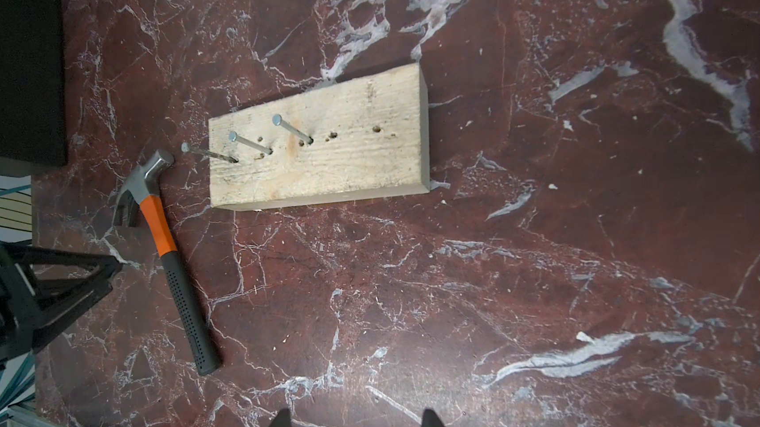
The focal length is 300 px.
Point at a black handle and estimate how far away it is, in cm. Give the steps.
Pixel: (206, 357)
Endpoints: (170, 251), (211, 372)
Size in the image = sqrt((211 - 170)^2 + (372 - 251)^2) = 128 px
Real size: about 13.7 cm
Depth = focal length * real size / size in the image = 300 * 13.7 / 128 = 32.1 cm
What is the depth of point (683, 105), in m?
0.187
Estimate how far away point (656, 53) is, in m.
0.192
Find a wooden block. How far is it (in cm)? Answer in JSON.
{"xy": [366, 163], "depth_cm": 22.6}
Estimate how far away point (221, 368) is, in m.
0.339
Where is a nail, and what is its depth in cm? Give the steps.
Pixel: (235, 137)
Endpoints: (229, 134), (271, 154)
Size in the image = sqrt((271 - 229)^2 + (154 - 134)^2) = 47 px
Real size: about 3.8 cm
Depth = focal length * real size / size in the image = 300 * 3.8 / 47 = 24.3 cm
